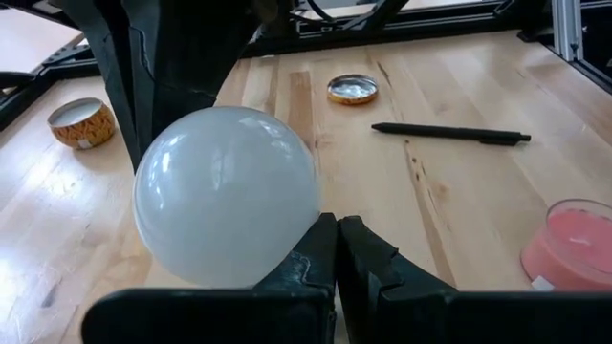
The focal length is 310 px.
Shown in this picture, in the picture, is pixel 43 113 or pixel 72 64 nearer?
pixel 43 113

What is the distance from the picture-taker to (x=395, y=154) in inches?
11.56

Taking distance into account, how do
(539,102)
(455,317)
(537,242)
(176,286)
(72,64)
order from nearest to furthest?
(455,317)
(537,242)
(176,286)
(539,102)
(72,64)

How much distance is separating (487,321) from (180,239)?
8.1 cm

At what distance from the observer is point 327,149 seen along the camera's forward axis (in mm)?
308

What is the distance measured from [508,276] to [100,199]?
34.4cm

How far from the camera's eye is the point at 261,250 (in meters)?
0.09

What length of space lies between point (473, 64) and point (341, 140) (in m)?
0.22

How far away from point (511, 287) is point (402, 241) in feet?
0.24

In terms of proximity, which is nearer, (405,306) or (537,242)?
(405,306)

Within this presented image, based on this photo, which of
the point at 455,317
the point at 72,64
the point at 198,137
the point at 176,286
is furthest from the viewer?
the point at 72,64

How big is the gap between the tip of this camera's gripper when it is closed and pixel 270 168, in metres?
0.03

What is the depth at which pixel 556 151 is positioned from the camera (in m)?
0.28

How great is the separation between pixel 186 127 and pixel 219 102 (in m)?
0.31

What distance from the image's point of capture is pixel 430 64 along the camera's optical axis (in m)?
0.41

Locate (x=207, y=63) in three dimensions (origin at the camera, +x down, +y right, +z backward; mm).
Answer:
(-42, -38, -117)

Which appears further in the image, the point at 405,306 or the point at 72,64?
the point at 72,64

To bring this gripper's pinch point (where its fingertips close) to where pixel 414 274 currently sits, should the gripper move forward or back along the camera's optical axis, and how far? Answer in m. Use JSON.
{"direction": "back", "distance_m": 0.046}

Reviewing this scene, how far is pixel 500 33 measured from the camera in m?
0.45

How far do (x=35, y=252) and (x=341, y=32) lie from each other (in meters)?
0.44

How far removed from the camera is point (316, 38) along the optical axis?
0.46m

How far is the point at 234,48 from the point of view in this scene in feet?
0.41

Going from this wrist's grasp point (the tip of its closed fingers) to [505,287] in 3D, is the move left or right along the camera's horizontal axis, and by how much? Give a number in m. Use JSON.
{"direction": "right", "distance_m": 0.117}

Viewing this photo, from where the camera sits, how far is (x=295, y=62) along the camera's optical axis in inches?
17.59

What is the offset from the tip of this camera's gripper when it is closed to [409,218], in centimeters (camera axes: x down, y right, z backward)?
(1.5, 6.9, -13.3)

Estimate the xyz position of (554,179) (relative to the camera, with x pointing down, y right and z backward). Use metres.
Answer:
(0.003, 0.204, -0.254)

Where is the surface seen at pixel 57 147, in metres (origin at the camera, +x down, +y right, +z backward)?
(-0.032, -0.294, -0.360)
